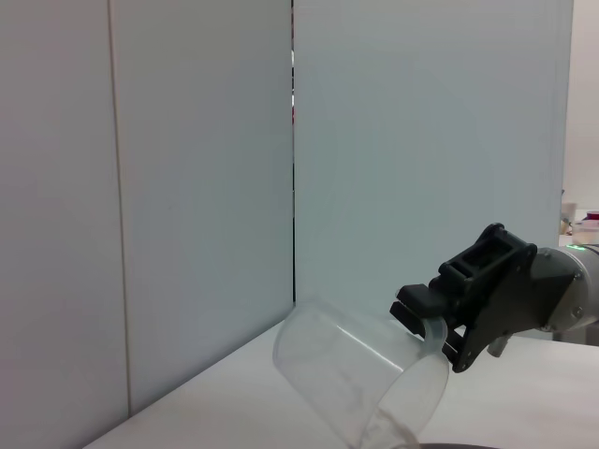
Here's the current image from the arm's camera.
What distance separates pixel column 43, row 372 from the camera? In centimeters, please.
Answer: 50.8
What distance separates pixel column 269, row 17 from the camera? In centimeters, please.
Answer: 82.7
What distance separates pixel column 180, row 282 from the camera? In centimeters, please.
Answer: 67.7
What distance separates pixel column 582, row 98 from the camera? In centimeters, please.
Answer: 250.8
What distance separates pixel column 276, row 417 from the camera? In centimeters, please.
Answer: 59.7
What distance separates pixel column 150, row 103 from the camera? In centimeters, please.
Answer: 60.9
